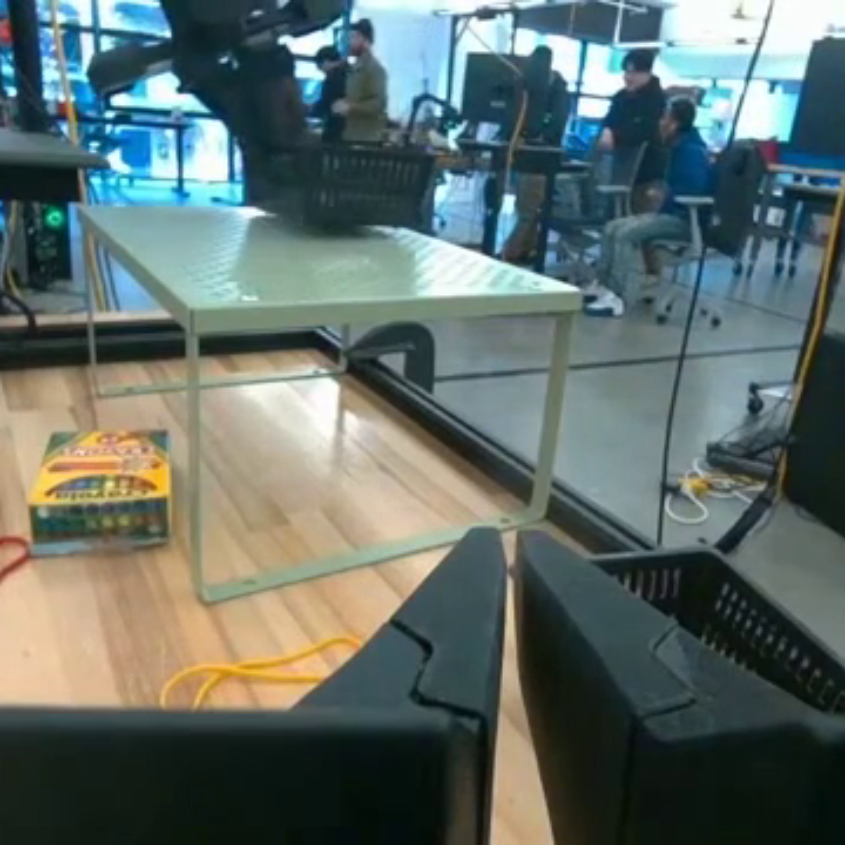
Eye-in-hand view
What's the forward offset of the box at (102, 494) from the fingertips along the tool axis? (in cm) 29.2
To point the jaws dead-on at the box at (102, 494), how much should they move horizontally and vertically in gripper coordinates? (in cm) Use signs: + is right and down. -20.6, 12.8
